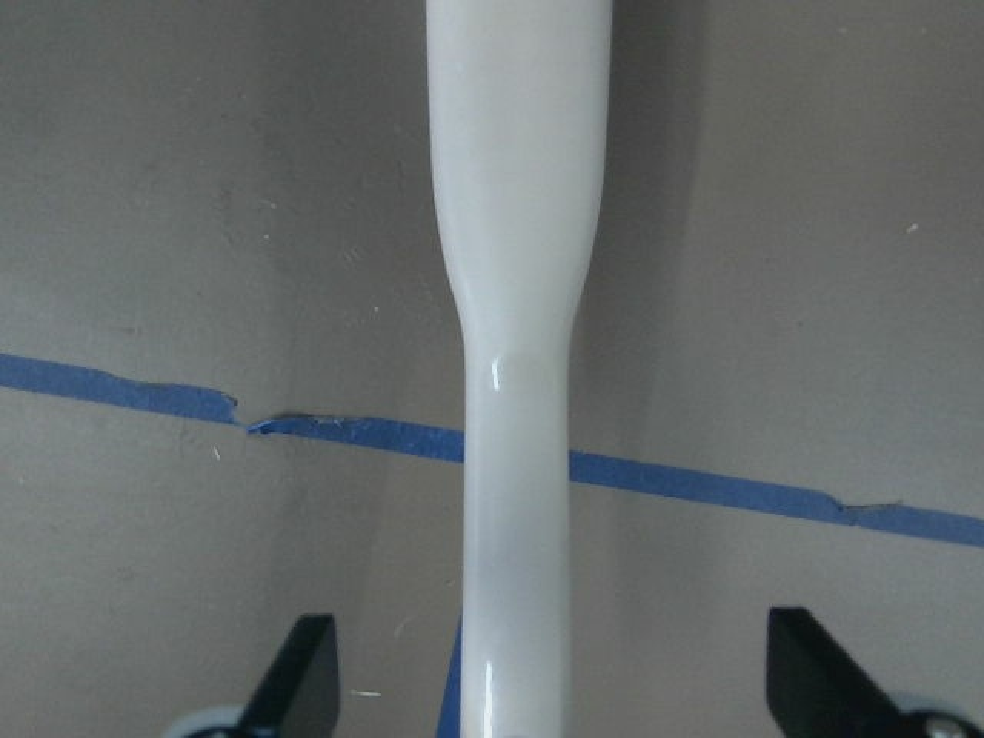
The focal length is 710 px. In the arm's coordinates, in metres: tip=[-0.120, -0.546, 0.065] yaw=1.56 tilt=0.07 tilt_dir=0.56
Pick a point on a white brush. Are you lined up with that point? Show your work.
White brush: pixel (517, 68)
Spot straight below the gripper: (549, 631)
Error right in the image ≈ -0.005 m
Error up in the image ≈ 0.122 m
Image right, in the arm's axes = (cos(yaw), sin(yaw)) = (cos(1.56), sin(1.56)) = (0.011, 1.000)
Image up, in the arm's axes = (-sin(yaw), cos(yaw)) = (-1.000, 0.011)
Move = error right × image right + error up × image up = -0.005 × (0.011, 1.000) + 0.122 × (-1.000, 0.011) = (-0.122, -0.004) m
Goal = tip + move = (-0.120, -0.546) + (-0.122, -0.004) = (-0.242, -0.550) m
Distance to move = √((-0.122)² + (-0.004)²) = 0.122 m
Lined up (within 0.02 m)? 0.122 ≥ 0.02, so no
